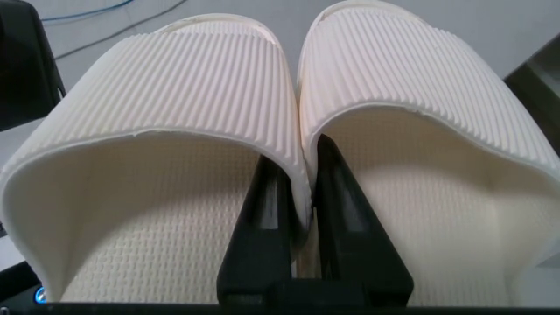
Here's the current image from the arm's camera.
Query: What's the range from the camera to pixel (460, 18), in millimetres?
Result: 380 millimetres
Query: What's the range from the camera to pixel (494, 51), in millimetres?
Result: 357 millimetres
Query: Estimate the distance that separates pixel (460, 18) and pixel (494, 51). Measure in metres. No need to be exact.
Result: 0.06 metres
